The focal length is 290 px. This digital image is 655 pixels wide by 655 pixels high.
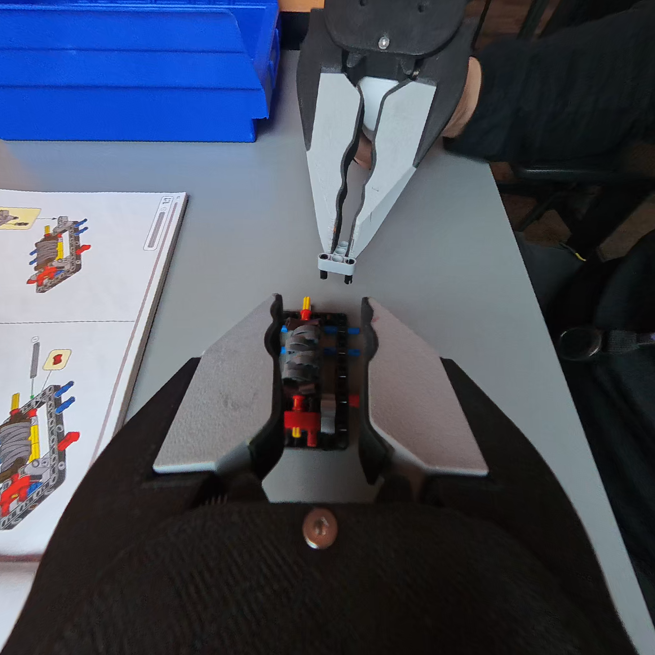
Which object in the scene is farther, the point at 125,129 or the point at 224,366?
the point at 125,129

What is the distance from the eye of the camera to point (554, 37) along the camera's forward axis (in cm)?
23.8

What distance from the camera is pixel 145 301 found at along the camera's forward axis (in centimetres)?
20.4

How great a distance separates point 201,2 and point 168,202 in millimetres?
292

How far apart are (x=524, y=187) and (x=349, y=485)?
1.378m

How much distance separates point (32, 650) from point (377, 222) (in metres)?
0.185

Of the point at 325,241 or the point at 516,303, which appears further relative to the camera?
the point at 516,303

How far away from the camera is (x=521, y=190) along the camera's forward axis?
1.145 meters

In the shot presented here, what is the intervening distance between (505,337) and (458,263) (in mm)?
68

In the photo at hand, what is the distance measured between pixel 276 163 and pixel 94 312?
0.209m

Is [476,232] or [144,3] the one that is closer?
[476,232]

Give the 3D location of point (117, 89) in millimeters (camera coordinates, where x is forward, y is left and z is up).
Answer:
(254, 187, 211)

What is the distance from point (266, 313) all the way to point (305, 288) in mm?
107

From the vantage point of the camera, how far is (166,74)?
24.3cm

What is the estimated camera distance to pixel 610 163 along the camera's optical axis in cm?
31.3

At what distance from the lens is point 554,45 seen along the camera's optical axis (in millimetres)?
234

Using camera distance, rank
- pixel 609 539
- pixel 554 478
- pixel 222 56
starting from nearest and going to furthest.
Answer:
pixel 554 478 → pixel 609 539 → pixel 222 56

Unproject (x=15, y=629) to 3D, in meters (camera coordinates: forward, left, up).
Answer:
(0.043, 0.046, -0.045)

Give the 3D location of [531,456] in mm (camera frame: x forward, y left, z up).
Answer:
(66, -46, -29)

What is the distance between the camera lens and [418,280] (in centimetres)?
22.6

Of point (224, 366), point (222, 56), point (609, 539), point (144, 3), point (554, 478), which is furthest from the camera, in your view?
point (144, 3)

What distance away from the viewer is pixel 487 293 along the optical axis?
0.728ft

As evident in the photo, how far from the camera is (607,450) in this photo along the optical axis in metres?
0.221
